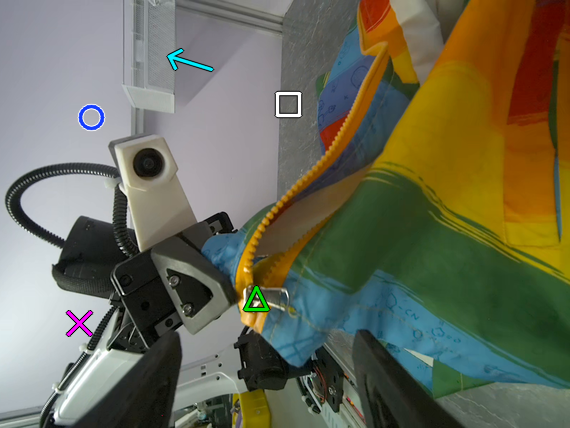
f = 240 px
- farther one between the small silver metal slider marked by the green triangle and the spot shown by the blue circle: spot shown by the blue circle
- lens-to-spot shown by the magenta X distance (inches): 23
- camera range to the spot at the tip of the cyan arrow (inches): 19
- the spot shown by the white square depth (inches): 24
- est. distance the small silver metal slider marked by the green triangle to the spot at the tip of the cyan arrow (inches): 22
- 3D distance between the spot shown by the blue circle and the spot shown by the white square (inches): 20
